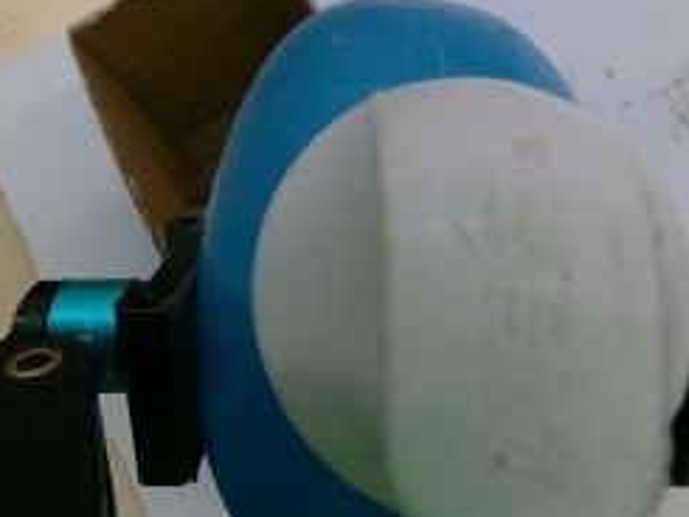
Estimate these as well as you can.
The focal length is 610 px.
Which is farther from the spot the photo was taken from, the spot at pixel (248, 57) or the spot at pixel (665, 153)?
1. the spot at pixel (665, 153)
2. the spot at pixel (248, 57)
Answer: 1. the spot at pixel (665, 153)
Distance from the spot at pixel (97, 49) to the spot at pixel (614, 113)?
1. 22.0 centimetres
2. 31.9 centimetres
Answer: 2. 31.9 centimetres
Now find how far the spot at pixel (136, 507) is from the spot at pixel (122, 369).
1. 34.9 centimetres
2. 53.0 centimetres
3. 80.5 centimetres
Answer: 1. 34.9 centimetres
Tell me the distance between the camera and the spot at pixel (97, 49).
1. 27.6 centimetres
2. 17.8 centimetres
3. 42.7 centimetres
4. 11.5 centimetres
Answer: 1. 27.6 centimetres
Check whether the distance from the camera to the spot at pixel (122, 369) exceeds 10 centimetres.
1. No
2. Yes
Answer: 1. No
Compute the norm of the vector from the spot at pixel (248, 57) to the spot at pixel (665, 153).
1. 27.4 centimetres
2. 18.8 centimetres
Answer: 1. 27.4 centimetres
distance camera the spot at pixel (614, 113)
1. 82.8 centimetres
2. 40.1 centimetres
Answer: 2. 40.1 centimetres
Camera-to-spot at pixel (136, 507) range?
1. 38.6 centimetres
2. 73.8 centimetres
Answer: 1. 38.6 centimetres
